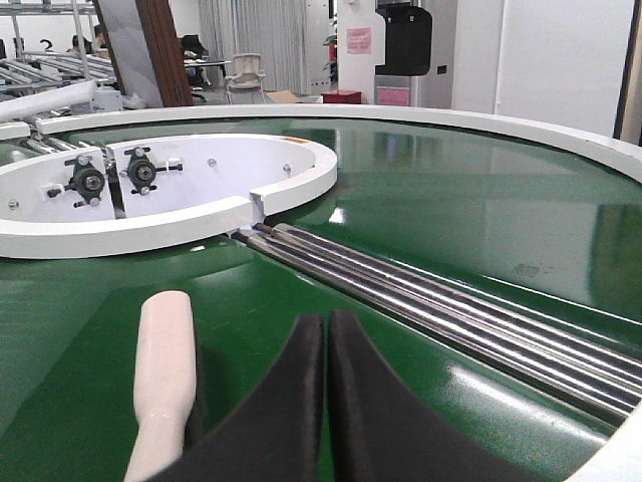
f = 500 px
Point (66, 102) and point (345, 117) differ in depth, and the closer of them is point (345, 117).
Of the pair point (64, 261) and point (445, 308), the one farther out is point (64, 261).
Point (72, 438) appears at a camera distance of three hundred thirty-seven millimetres.
